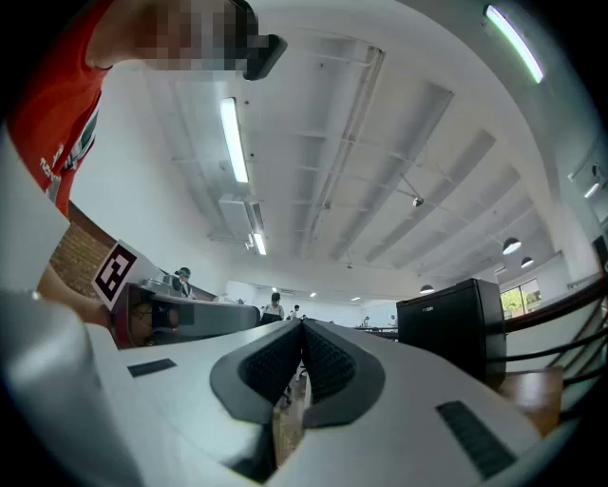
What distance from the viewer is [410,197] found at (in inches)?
113.92

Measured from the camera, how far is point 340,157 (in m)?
2.134

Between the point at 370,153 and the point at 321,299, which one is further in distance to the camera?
the point at 321,299

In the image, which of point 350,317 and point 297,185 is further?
point 350,317

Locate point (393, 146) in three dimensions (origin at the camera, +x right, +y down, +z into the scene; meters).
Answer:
(1.568, -1.750, 1.994)

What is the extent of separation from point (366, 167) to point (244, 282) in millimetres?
5404

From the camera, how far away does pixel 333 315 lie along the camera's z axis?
5615 mm

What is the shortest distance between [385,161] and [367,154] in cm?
39.4

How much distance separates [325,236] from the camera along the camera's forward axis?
4.481m

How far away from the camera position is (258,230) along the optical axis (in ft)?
10.537

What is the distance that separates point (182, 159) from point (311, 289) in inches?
216.79

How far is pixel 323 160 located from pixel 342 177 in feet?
1.931

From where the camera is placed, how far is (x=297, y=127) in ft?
6.232

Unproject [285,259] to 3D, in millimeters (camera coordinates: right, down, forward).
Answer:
(-777, 521, 5770)

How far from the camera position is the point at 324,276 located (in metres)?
5.671

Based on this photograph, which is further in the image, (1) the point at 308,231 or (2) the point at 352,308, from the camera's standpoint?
(2) the point at 352,308

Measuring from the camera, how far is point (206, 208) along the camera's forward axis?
3304mm

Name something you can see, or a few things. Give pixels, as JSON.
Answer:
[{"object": "black box", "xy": [454, 321]}]
